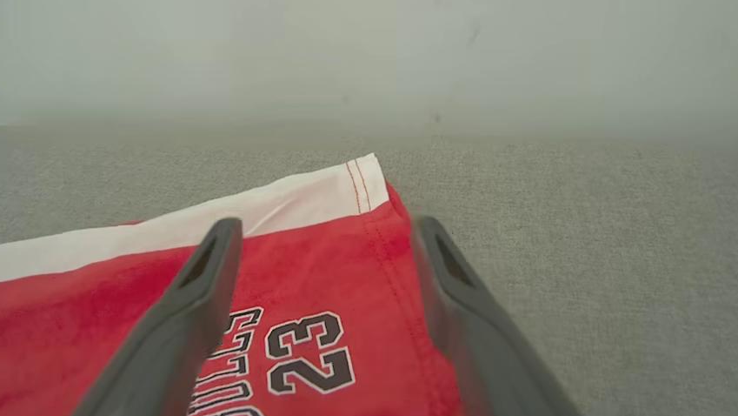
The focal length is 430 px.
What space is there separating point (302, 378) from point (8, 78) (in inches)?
22.99

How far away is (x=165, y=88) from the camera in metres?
0.448

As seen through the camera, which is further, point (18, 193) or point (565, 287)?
point (18, 193)

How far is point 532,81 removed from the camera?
1.205 feet

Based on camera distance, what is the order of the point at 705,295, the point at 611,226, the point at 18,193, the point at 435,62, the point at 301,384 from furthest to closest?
the point at 435,62
the point at 18,193
the point at 611,226
the point at 705,295
the point at 301,384

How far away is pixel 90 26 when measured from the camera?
0.405m

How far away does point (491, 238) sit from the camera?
0.207 meters

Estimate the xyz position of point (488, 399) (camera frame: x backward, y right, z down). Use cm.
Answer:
(-6.6, 1.8, 2.9)

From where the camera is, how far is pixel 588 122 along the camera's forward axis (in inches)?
15.27

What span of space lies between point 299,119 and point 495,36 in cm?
21.1

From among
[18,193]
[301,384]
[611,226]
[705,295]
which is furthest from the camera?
[18,193]

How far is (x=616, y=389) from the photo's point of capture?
159mm

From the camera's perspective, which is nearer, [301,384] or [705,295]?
[301,384]

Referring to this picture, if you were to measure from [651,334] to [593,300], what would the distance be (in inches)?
0.89

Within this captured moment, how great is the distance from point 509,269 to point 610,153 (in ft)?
0.352

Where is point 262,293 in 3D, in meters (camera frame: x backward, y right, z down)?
(-0.190, -0.048, 0.038)

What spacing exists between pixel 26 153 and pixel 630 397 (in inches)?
15.43

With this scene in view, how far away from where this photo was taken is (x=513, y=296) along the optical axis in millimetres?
185

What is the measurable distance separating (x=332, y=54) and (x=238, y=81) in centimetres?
11.0

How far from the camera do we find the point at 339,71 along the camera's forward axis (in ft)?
1.292

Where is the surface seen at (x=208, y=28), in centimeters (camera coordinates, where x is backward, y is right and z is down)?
(-38.3, -15.2, -17.0)

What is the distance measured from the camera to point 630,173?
0.233 meters
